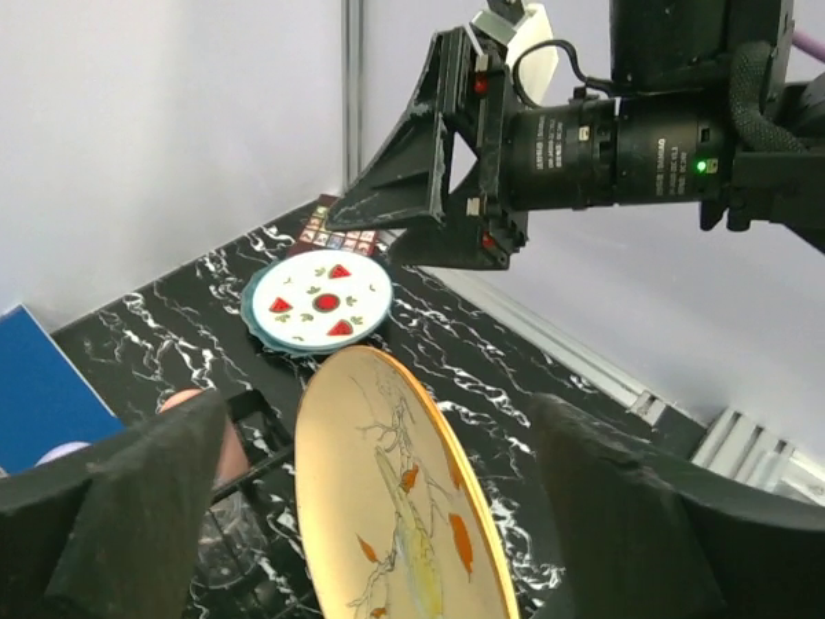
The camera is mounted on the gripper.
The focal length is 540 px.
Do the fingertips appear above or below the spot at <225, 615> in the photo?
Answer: above
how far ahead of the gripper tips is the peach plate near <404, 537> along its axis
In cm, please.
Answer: about 1.8 centimetres
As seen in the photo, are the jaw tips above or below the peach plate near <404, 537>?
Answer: above
